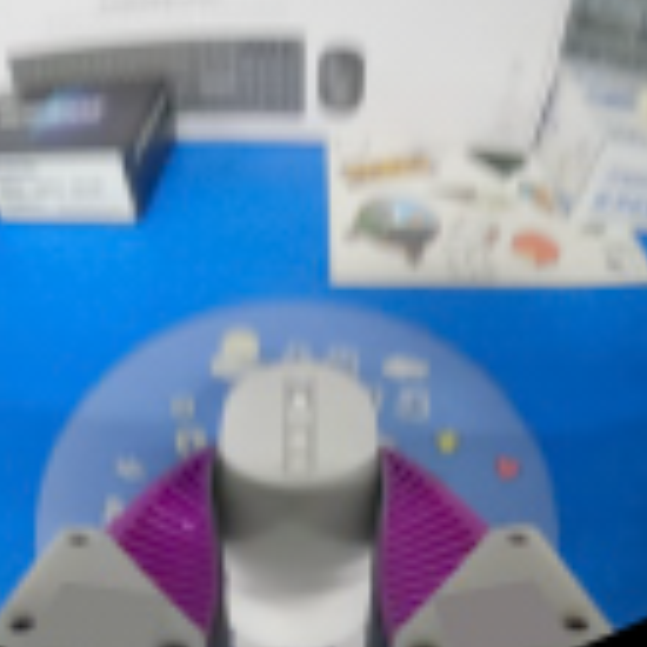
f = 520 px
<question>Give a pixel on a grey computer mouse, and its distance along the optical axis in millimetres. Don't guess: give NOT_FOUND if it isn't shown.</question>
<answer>(297,432), 140 mm</answer>
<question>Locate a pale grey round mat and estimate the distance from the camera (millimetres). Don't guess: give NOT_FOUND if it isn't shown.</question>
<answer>(149,397), 224 mm</answer>
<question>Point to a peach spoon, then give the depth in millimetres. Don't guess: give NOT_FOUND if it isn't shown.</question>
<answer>NOT_FOUND</answer>
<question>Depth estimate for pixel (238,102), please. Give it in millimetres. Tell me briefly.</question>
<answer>The depth is 323 mm.</answer>
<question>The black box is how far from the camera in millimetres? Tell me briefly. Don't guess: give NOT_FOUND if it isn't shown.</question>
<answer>Somewhere near 259 mm.</answer>
